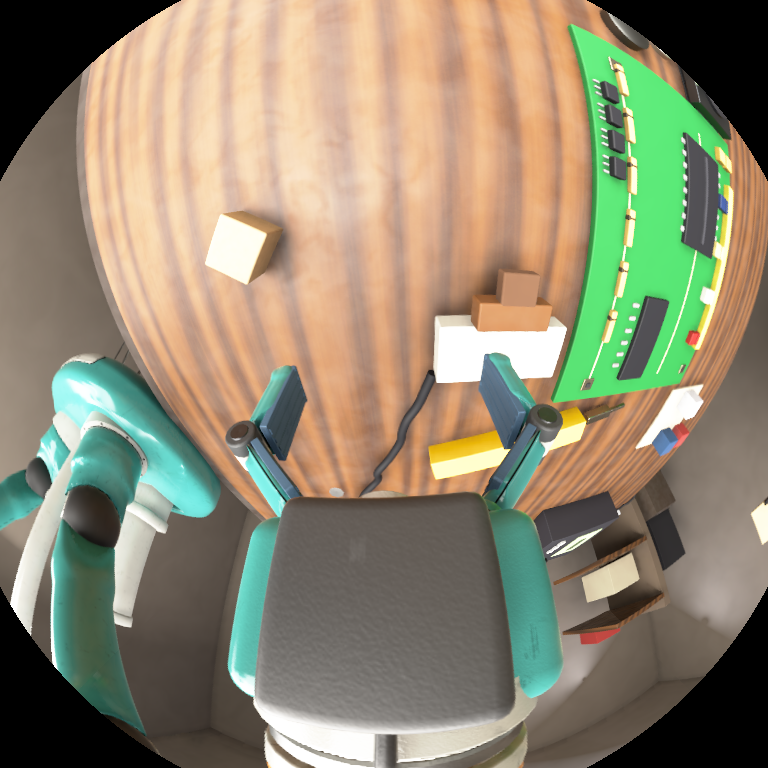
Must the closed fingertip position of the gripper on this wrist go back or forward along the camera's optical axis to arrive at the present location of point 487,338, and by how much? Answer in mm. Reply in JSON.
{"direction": "forward", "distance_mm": 80}

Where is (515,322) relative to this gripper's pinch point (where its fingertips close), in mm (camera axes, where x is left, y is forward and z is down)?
(-106, 59, -47)

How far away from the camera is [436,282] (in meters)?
0.224

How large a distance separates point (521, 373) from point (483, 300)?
3.70 inches

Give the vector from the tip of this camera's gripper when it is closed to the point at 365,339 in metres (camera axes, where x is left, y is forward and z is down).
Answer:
(0.022, 0.127, -0.041)

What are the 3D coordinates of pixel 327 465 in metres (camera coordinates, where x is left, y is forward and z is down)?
(0.092, 0.406, 0.133)

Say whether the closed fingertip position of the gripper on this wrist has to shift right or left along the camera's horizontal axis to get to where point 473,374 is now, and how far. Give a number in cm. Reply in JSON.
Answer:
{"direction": "right", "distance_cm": 8.2}

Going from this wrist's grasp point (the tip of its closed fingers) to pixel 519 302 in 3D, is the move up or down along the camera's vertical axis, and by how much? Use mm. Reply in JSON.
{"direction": "up", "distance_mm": 61}

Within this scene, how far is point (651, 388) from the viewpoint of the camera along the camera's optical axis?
0.299 meters

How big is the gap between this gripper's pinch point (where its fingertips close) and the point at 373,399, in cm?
18.0

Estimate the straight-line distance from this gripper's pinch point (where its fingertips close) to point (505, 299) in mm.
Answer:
121

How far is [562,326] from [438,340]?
0.125 m

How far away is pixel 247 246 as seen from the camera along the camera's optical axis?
0.544 ft

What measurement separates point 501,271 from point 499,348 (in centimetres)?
7.3

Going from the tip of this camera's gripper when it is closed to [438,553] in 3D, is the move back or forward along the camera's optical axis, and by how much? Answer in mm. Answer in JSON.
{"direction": "back", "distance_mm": 108}

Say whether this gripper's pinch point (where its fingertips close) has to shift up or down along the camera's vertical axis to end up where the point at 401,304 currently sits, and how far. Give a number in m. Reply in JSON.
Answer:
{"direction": "up", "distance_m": 0.071}

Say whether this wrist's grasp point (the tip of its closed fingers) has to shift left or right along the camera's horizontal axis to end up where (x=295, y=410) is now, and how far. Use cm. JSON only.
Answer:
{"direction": "left", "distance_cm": 4.8}

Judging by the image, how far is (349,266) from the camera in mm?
216

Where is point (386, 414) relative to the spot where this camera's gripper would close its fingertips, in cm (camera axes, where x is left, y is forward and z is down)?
(0.0, 19.3, 4.3)

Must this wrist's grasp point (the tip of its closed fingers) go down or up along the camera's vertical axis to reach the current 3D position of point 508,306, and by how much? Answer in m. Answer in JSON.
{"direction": "up", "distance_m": 0.058}
